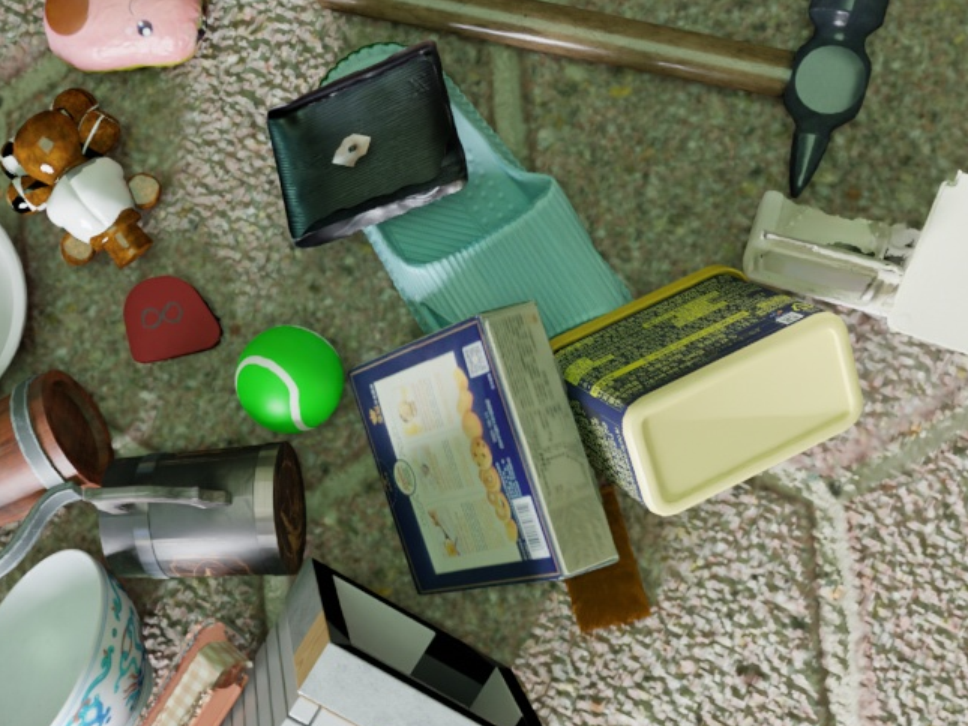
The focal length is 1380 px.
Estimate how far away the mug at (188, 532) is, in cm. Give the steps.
Edge pixels: (99, 516), (305, 510)
True span: about 12.2 cm
Apparent span = sqrt((305 - 99)^2 + (516 - 510)^2) = 206 px
Distance from the camera = focal length * true span / apparent span = 1380 * 12.2 / 206 = 81.7 cm
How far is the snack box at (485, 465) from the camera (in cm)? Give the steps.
Edge pixels: (446, 327), (531, 582)
True span: about 15.0 cm
Apparent span = sqrt((531 - 446)^2 + (582 - 327)^2) = 269 px
Distance from the camera = focal length * true span / apparent span = 1380 * 15.0 / 269 = 77.0 cm
